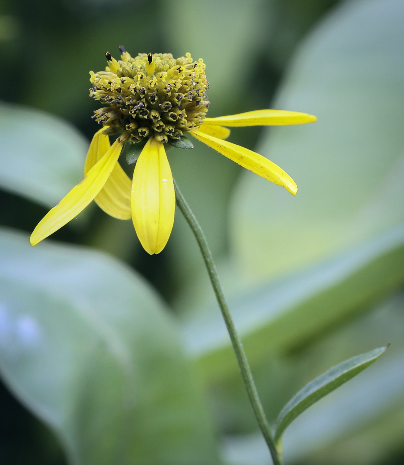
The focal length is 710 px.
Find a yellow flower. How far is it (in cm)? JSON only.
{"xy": [160, 126], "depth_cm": 11.4}
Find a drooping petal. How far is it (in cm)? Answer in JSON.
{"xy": [152, 197], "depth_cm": 10.1}
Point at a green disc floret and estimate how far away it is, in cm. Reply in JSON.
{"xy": [150, 96], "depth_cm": 11.7}
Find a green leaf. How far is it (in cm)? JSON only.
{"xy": [324, 387], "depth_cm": 10.6}
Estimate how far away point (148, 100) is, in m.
0.116
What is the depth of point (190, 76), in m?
0.121
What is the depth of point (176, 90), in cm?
11.9
